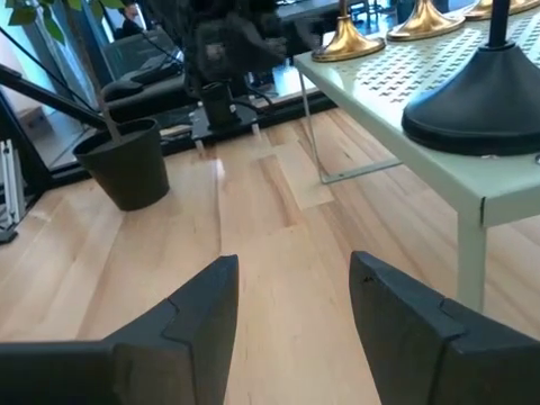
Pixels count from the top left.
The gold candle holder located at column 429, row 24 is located 30.6 centimetres from the end effector's fingertips.
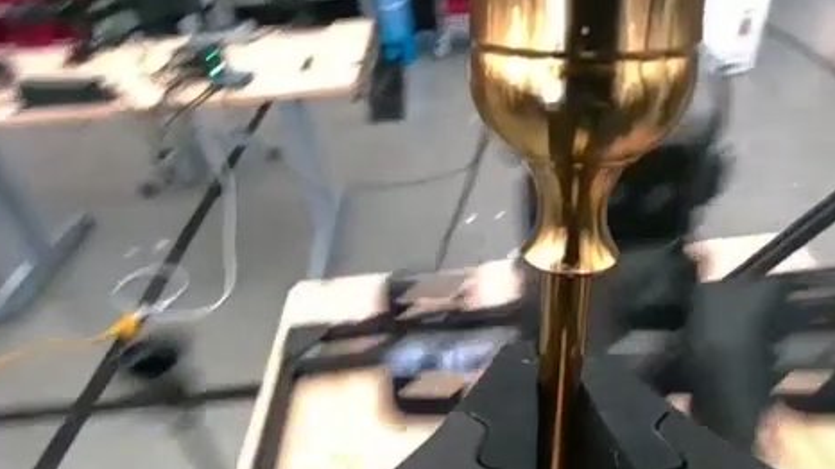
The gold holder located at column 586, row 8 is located 6.5 centimetres from the end effector's fingertips.
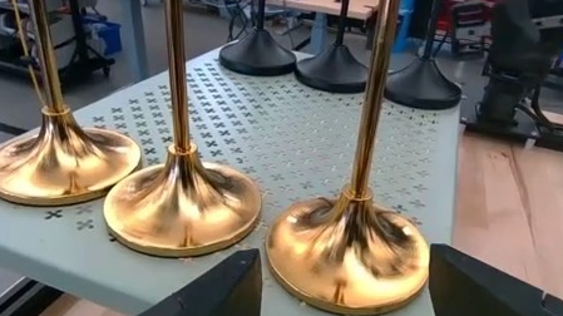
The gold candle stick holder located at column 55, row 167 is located 14.2 centimetres from the end effector's fingertips.
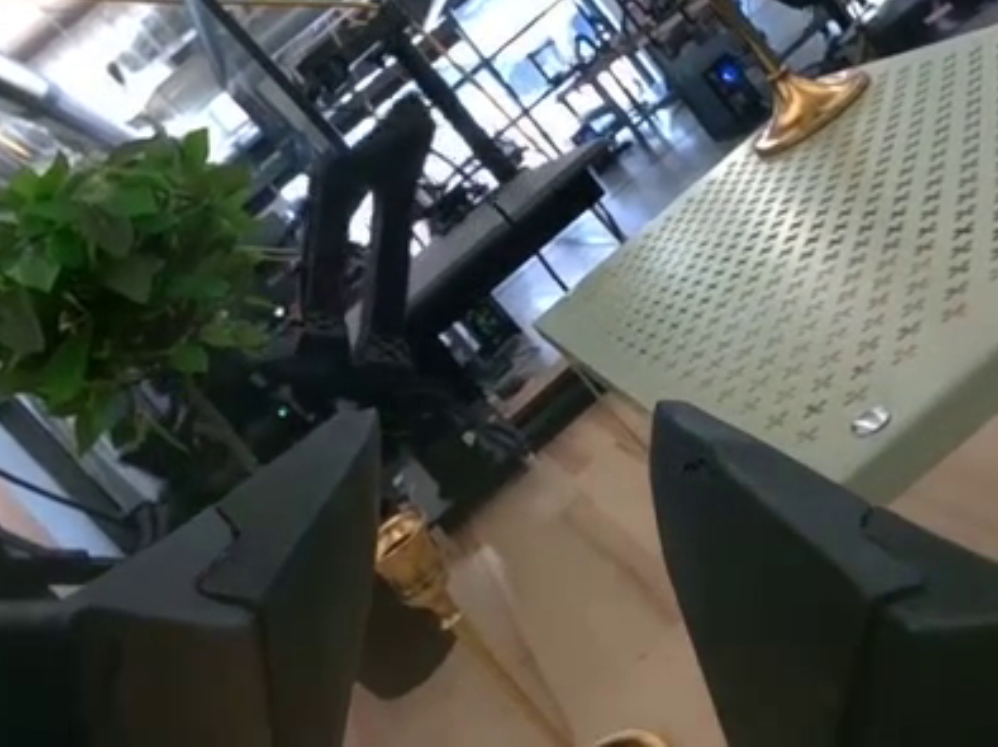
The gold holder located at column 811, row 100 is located 38.3 centimetres from the end effector's fingertips.
